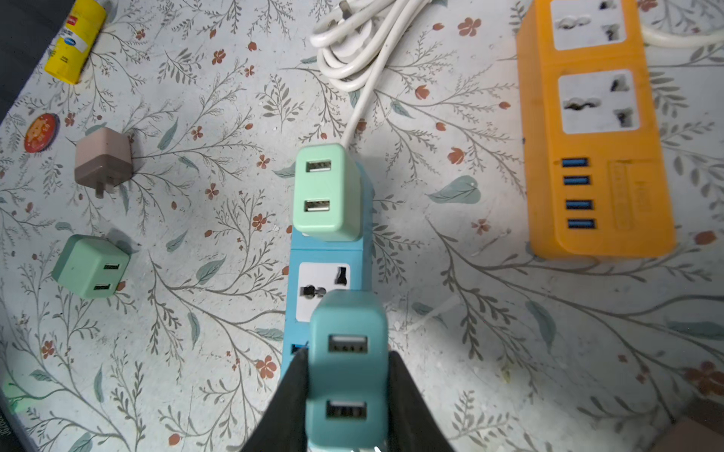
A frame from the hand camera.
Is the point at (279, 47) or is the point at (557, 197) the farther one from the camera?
point at (279, 47)
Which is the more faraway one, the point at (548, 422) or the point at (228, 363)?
point at (228, 363)
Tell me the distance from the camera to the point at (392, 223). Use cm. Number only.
18.3
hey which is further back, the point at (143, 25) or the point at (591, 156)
point at (143, 25)
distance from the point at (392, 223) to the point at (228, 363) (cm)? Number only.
16.0
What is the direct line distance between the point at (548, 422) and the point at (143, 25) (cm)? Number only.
50.6
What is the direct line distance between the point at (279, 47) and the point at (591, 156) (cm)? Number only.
25.4
